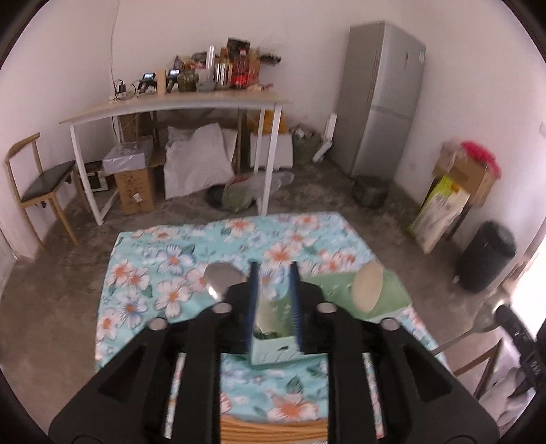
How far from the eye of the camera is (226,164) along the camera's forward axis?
1.475 meters

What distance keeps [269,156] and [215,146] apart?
1.955 ft

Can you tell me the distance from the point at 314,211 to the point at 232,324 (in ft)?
4.586

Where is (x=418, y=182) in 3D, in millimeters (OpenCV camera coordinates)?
(1476, -353, 1767)

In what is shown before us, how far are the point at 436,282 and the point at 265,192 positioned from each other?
1.216 m

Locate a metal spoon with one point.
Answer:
(478,324)

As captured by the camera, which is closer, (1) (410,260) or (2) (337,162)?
(1) (410,260)

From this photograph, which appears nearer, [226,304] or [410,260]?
[226,304]

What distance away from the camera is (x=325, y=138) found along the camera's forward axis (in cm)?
206.9

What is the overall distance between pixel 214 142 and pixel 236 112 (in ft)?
1.971

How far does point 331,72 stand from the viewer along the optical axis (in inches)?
69.65

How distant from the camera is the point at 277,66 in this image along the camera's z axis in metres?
1.653

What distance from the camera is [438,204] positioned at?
1.128 m

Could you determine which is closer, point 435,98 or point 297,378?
point 297,378

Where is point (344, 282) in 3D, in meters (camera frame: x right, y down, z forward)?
(0.079, 0.073, 0.218)

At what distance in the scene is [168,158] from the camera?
1.147 metres

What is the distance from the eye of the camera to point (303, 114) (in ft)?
6.596

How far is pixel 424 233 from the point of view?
1.197m
